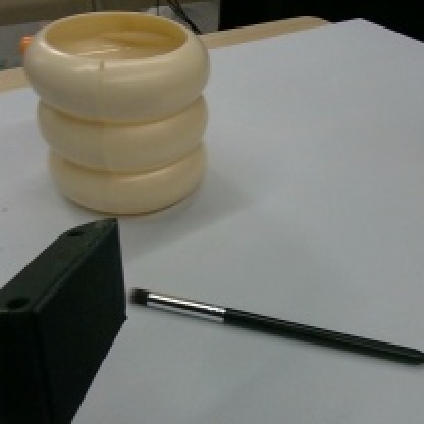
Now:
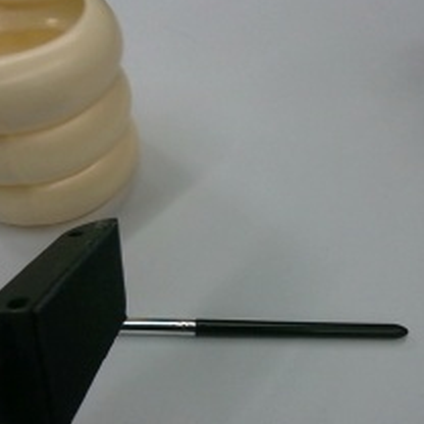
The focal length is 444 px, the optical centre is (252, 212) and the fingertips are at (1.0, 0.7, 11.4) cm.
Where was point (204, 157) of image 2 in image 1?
[261, 185]
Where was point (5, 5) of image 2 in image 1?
[125, 41]
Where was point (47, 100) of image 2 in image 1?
[143, 99]
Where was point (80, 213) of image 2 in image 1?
[146, 209]
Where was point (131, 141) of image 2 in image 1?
[200, 159]
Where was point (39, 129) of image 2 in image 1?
[131, 124]
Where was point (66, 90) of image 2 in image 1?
[158, 94]
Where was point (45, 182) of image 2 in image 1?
[125, 173]
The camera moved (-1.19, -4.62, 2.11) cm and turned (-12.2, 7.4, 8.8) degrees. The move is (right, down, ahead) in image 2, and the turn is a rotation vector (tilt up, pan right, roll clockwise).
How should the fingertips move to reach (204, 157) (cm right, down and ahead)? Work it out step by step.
Match in image 1: (261, 185)
Lens distortion: small
With the camera's turn undone = (261, 185) rotated by (12.2, -7.4, -8.8) degrees = (191, 91)
Disparity in y = 91 - 157 = -66 px
Pixels from centre = 91 - 212 = -121 px
Depth = (focal length * move down - pixels from centre * move ahead) / disparity = (444 * (-4.62) - (-121) * 2.11) / (-66) = (-2051.28 - (-255.31)) / (-66) = -1795.97 / (-66) = 27.2 cm
Right of the camera = (x - centre x) * depth / focal length = (204 - 252) * 27.2 / 444 = -2.9 cm
Down from the camera = (y - centre y) * depth / focal length = (157 - 212) * 27.2 / 444 = -3.4 cm
Offset = (right, down, depth) - fingertips = (-2.9, -3.4, 27.2) - (1.0, 0.7, 11.4) = (-3.9, -4.1, 15.8) cm
Between the fingers? no
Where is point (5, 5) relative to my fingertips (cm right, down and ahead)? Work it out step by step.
Match in image 1: (125, 41)
Lens distortion: small
With the camera's turn undone = (125, 41) rotated by (12.2, -7.4, -8.8) degrees = (4, -61)
Disparity in y = -61 - 5 = -66 px
Pixels from centre = -61 - 212 = -273 px
Depth = (focal length * move down - pixels from centre * move ahead) / disparity = (444 * (-4.62) - (-273) * 2.11) / (-66) = (-2051.28 - (-576.03)) / (-66) = -1475.25 / (-66) = 22.4 cm
Right of the camera ≈ -12.7 cm
Down from the camera ≈ -10.6 cm
Offset = (right, down, depth) - fingertips = (-12.7, -10.6, 22.4) - (1.0, 0.7, 11.4) = (-13.7, -11.3, 11.0) cm
Between the fingers? no
